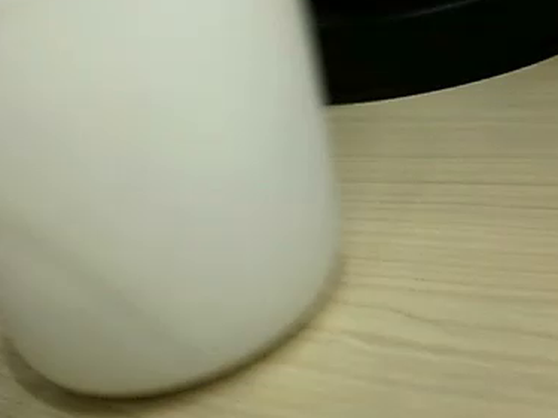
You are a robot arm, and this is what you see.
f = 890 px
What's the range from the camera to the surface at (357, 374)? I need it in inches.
6.1 in
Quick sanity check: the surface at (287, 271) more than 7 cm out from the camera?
Yes
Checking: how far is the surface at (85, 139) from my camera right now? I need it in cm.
13.4 cm
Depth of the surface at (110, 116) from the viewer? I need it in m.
0.134 m
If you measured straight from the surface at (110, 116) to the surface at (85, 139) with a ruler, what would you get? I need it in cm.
0.5 cm
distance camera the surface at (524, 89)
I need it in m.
0.253 m
